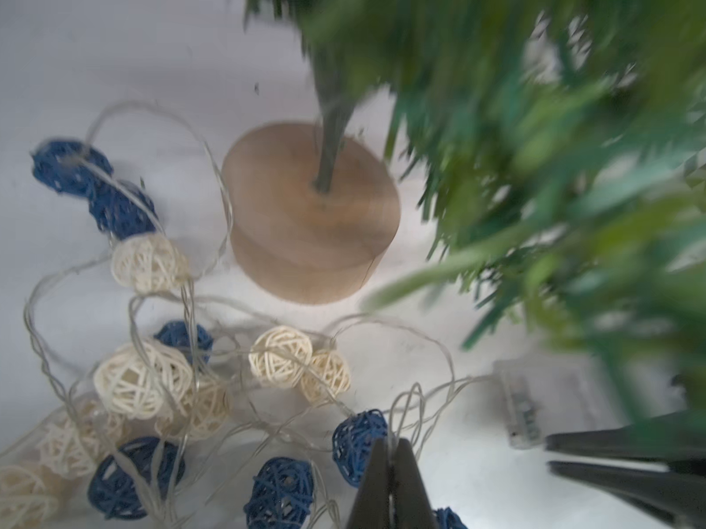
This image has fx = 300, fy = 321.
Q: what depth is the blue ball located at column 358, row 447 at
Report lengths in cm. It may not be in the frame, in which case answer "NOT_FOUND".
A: 12.4 centimeters.
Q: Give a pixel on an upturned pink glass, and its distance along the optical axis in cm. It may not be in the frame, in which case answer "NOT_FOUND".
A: NOT_FOUND
